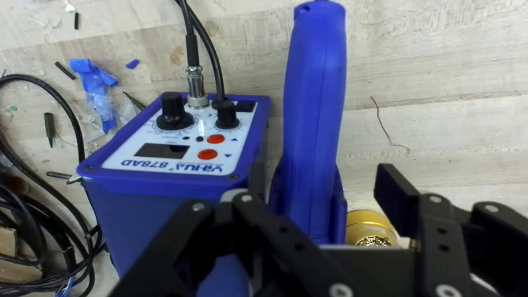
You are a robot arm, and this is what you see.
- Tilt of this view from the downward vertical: 30°
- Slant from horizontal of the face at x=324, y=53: 34°
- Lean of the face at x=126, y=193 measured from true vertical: 89°
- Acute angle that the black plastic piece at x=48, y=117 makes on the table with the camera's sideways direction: 77°
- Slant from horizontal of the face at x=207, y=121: 90°
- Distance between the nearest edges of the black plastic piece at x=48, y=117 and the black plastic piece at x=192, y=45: 0.177 meters
